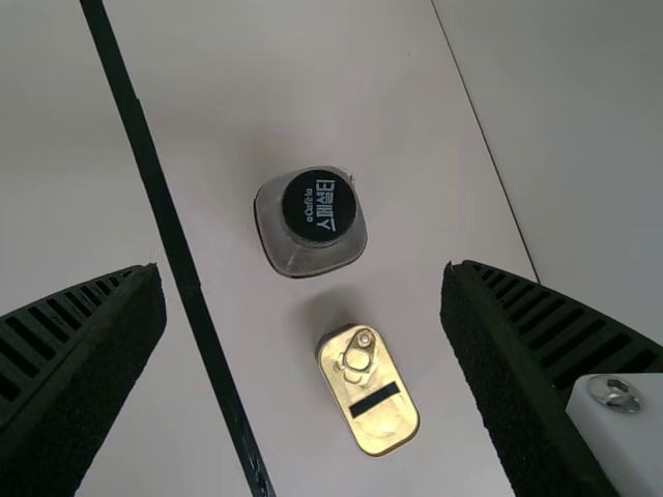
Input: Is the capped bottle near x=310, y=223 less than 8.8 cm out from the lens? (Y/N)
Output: N
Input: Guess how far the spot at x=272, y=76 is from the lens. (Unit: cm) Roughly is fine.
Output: 38 cm
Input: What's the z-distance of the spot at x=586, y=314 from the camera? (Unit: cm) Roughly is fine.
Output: 8 cm
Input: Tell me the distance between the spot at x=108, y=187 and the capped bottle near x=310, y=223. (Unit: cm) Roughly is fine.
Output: 24 cm
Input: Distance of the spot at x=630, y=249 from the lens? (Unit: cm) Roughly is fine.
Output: 29 cm
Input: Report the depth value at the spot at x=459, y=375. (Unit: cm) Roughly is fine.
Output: 38 cm
